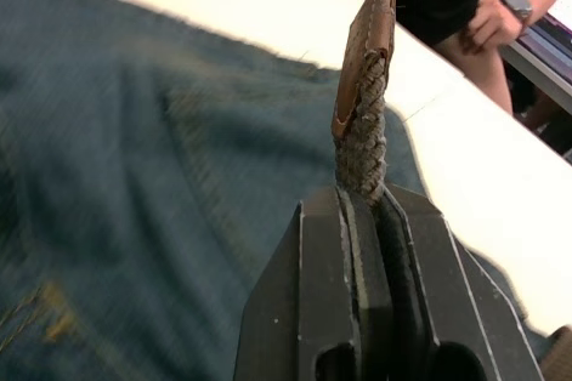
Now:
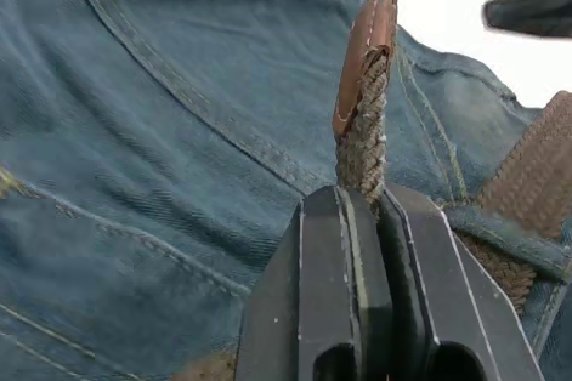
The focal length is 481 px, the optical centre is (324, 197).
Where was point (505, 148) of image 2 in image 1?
hidden
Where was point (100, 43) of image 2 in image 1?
[177, 183]
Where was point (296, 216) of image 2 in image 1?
on the gripper
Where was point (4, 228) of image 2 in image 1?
[53, 376]
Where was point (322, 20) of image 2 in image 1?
hidden
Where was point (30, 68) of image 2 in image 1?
[114, 202]
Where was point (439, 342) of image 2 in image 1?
on the gripper
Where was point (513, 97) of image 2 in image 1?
[523, 318]
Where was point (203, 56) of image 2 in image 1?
[261, 211]
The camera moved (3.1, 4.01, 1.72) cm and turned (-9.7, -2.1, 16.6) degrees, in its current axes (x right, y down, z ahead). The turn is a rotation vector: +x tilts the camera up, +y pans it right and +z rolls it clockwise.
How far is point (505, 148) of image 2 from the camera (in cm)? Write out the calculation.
Match in image 1: hidden, so can't triangulate
Estimated depth ≈ 21.8 cm
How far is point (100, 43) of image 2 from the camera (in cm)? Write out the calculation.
Match in image 1: (177, 183)
Lens distortion: small
Corrected for the turn = (177, 183) rotated by (9.7, 2.1, -16.6) degrees = (185, 143)
Shift in y = 143 - 43 = 100 px
Pixels from centre = 143 - 197 = -54 px
Depth = (focal length * move down - pixels from centre * move ahead) / shift = (481 * 4.01 - (-54) * 1.72) / 100 = (1928.81 - (-92.88)) / 100 = 2021.69 / 100 = 20.2 cm
